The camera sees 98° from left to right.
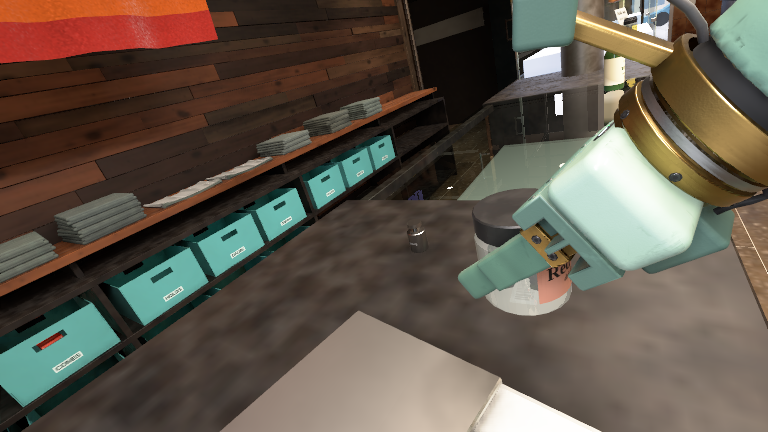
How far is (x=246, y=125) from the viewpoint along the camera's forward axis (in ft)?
7.25

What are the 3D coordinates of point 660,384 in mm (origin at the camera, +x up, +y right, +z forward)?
(-128, 210, 254)

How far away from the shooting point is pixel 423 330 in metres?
0.37

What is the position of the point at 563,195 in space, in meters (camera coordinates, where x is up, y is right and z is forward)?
(0.008, 0.073, 0.136)

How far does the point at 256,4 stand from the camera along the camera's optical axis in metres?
2.24

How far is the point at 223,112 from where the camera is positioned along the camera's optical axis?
2.06 metres

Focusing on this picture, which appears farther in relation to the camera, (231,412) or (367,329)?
(231,412)

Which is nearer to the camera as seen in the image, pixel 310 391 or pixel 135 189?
pixel 310 391

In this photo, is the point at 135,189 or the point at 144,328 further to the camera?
the point at 135,189

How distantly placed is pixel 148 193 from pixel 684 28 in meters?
11.05

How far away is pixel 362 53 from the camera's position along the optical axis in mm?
3148

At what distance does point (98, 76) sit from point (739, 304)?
2.21m

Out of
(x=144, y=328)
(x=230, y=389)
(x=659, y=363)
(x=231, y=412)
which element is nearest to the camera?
(x=659, y=363)

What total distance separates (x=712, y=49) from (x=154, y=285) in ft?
5.84

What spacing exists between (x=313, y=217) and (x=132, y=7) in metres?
1.32

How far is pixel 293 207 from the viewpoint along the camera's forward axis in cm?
205.7

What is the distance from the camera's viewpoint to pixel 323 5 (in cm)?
272.2

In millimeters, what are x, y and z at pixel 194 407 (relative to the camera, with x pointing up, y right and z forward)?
(-202, -199, 351)

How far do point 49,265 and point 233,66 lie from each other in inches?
57.53

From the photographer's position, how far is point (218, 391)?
0.36m

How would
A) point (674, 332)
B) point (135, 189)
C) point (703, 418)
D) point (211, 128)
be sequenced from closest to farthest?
1. point (703, 418)
2. point (674, 332)
3. point (135, 189)
4. point (211, 128)

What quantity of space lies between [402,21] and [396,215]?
3.65m

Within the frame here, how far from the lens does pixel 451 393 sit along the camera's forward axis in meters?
0.23
